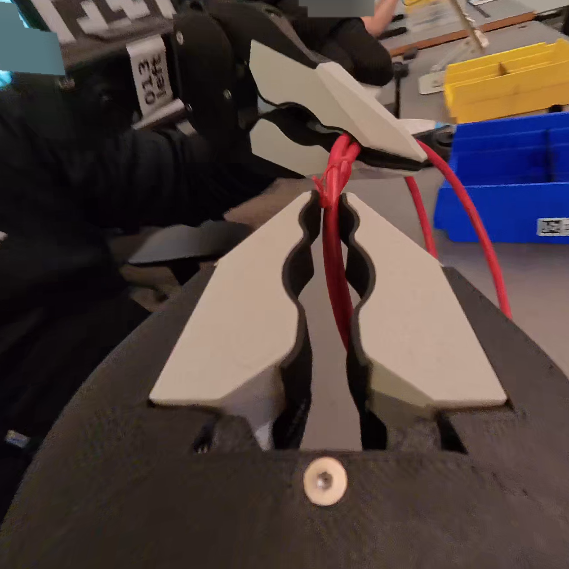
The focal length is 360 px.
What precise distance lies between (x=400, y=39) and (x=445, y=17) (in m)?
0.278

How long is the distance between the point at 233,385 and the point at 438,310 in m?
0.046

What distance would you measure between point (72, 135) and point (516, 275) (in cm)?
47.0

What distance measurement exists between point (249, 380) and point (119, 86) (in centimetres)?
18.0

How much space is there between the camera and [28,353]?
0.365 meters

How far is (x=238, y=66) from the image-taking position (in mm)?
181

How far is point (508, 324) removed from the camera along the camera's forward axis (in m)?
0.075

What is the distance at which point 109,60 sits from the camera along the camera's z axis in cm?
17.1

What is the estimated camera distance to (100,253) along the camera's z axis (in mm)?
439

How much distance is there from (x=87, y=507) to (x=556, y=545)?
61mm

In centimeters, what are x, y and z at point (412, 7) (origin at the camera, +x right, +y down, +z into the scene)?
(83.2, -179.9, 202.7)

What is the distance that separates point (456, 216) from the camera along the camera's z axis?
1.523ft

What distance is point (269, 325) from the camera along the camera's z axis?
81 mm

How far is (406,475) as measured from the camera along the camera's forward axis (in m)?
0.053

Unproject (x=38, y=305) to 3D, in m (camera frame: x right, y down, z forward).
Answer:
(-0.224, 0.014, 0.377)

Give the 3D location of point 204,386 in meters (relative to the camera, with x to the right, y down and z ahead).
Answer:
(-0.014, 0.018, 0.071)

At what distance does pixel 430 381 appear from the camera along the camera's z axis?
0.067 m
